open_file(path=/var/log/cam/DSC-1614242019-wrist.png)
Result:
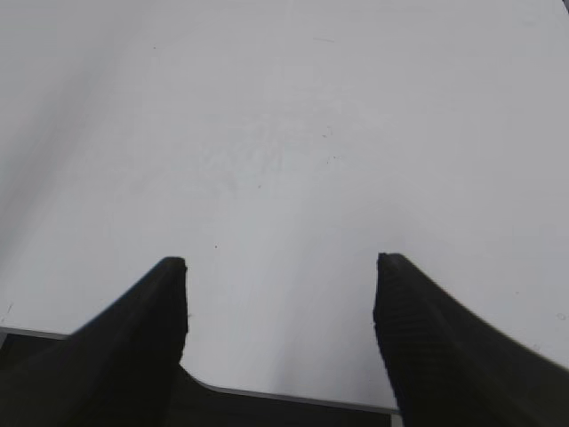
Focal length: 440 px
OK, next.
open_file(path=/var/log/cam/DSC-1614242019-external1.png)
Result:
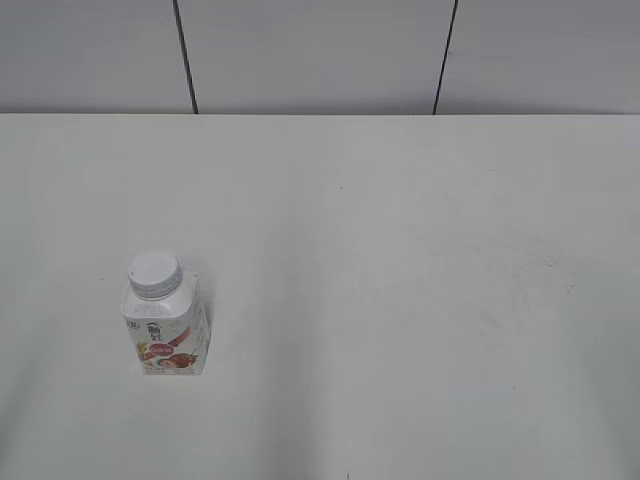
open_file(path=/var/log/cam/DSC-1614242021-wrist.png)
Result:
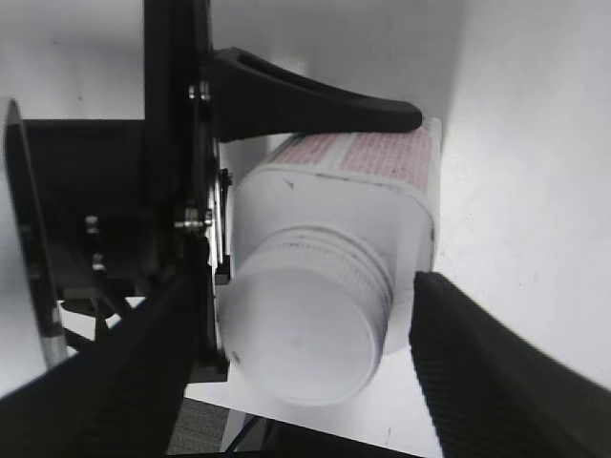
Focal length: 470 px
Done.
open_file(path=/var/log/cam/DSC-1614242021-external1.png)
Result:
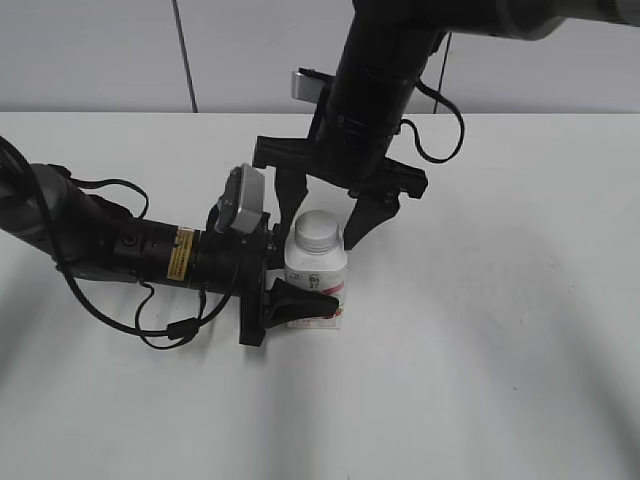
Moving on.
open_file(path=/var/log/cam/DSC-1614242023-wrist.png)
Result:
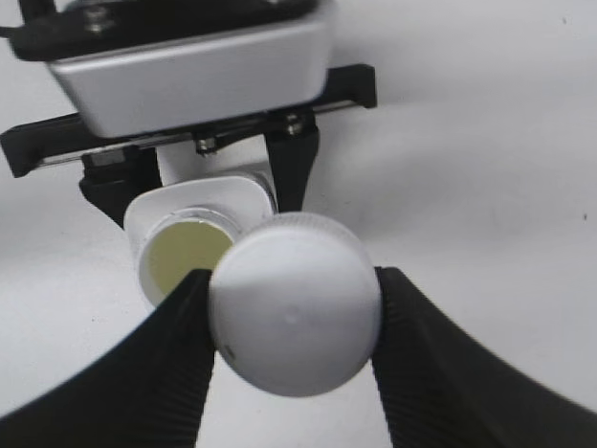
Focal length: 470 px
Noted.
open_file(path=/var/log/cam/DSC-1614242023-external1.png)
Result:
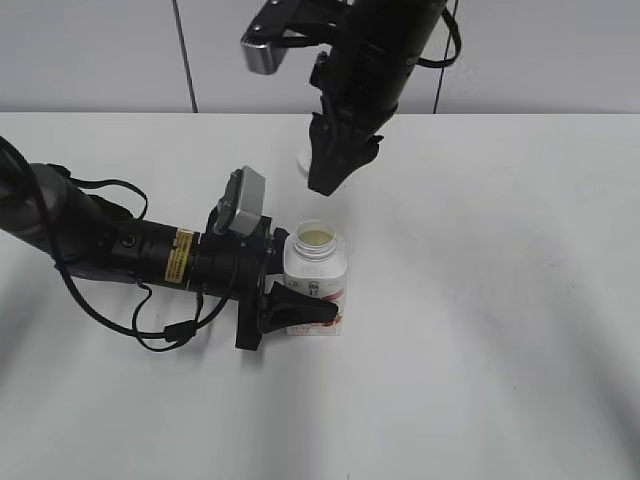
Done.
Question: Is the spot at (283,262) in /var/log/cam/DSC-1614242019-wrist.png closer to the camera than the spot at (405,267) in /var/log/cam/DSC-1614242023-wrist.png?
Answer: No

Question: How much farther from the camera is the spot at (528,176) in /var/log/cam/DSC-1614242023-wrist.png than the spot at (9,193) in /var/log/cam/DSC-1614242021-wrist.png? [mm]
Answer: 181 millimetres

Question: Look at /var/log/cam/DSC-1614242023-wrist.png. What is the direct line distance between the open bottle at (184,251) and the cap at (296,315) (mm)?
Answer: Roughly 68 millimetres

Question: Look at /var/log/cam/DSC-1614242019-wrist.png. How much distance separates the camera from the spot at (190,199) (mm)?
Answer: Roughly 425 millimetres

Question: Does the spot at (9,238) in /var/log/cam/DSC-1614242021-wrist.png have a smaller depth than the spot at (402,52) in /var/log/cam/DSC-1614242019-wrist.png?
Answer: Yes

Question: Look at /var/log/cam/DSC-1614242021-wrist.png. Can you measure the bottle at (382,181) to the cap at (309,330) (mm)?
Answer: Roughly 41 millimetres

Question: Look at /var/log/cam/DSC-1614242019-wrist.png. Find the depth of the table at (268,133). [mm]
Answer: Roughly 474 millimetres

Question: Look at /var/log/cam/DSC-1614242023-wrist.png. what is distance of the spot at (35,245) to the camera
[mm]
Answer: Roughly 280 millimetres

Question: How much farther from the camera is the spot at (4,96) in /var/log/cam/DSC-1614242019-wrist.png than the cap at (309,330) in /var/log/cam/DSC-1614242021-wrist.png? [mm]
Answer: 431 millimetres

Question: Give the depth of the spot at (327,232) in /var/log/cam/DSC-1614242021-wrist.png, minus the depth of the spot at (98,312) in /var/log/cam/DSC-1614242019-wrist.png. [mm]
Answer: -249 millimetres

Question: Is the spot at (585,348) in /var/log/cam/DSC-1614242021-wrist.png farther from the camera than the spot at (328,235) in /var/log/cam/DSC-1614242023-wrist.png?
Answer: Yes

